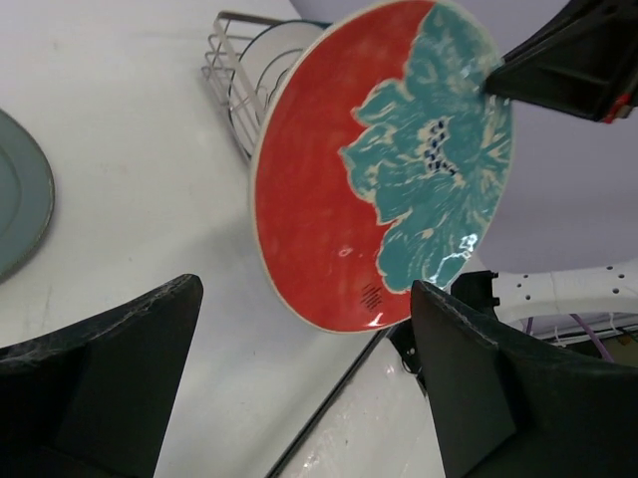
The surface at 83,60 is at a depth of 18.8 in.
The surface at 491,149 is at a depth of 11.6 in.
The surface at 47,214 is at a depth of 14.7 in.
